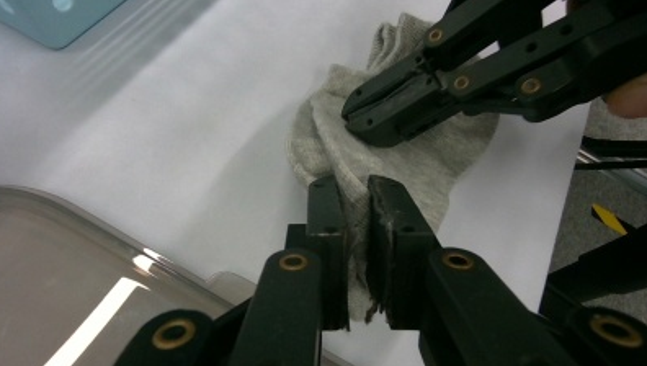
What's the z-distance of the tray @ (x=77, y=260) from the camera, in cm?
12.8 cm
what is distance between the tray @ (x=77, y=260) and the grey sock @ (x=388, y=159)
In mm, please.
127 mm
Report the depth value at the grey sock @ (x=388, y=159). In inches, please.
6.2 in
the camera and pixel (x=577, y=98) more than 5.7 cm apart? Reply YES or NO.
YES
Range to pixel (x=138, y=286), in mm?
130 mm
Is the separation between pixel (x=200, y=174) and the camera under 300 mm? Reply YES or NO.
YES
